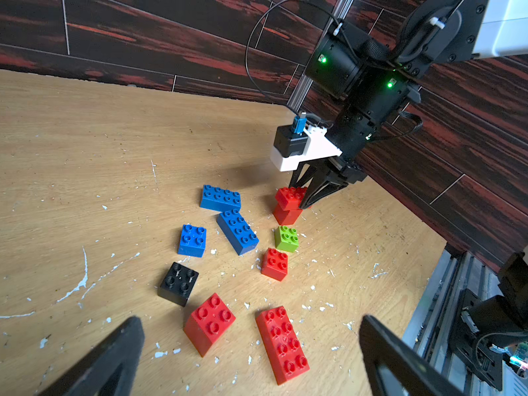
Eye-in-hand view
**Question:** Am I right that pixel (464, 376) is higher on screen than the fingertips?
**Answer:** no

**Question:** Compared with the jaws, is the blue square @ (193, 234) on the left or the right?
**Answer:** left

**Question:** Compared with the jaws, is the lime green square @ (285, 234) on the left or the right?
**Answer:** right

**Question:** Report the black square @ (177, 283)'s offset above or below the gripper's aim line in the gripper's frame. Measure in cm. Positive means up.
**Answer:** -9.1

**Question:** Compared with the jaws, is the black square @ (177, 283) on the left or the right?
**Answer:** left

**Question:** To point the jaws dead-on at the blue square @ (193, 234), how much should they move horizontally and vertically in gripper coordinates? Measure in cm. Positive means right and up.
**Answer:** (-6.3, -7.6)

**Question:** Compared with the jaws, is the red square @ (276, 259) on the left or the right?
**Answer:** right

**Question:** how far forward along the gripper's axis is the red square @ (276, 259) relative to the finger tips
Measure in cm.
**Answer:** 17.7

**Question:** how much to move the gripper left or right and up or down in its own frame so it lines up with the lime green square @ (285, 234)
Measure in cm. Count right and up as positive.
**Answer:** (6.6, -11.3)

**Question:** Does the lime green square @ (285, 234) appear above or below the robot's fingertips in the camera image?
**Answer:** above

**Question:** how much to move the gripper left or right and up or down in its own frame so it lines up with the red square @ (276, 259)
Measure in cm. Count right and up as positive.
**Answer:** (4.7, -12.1)

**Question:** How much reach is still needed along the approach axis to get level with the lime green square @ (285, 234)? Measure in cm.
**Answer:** 22.2

